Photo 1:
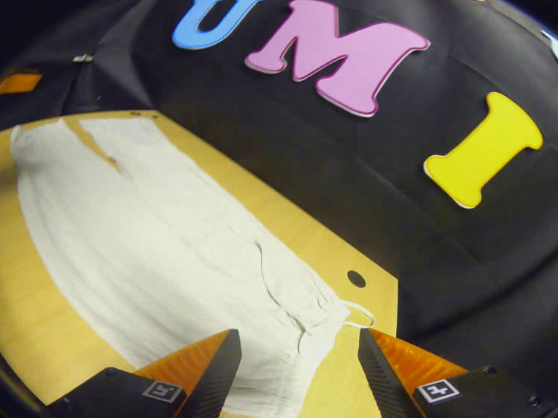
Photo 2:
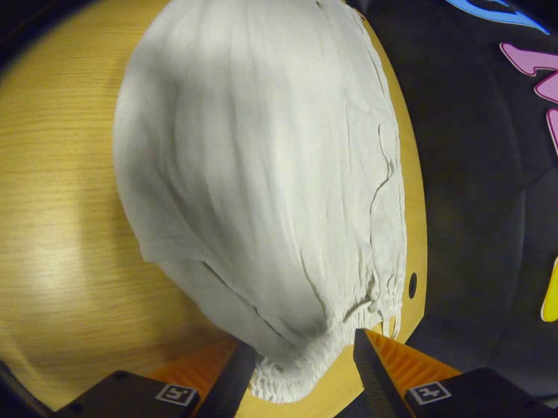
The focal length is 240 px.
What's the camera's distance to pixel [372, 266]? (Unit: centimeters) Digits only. 22.8
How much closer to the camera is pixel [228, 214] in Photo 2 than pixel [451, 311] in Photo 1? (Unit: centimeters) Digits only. 34.6
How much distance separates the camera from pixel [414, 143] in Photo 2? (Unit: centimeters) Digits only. 46.7
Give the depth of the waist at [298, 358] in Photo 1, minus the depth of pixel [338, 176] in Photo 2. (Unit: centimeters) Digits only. 5.5
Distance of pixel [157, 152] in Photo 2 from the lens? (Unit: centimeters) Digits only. 11.8
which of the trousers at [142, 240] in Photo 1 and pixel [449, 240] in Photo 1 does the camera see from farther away pixel [449, 240] in Photo 1
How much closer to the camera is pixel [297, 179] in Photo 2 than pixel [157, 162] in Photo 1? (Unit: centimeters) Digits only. 34.6
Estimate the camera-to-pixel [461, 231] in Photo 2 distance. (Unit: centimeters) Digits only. 39.2
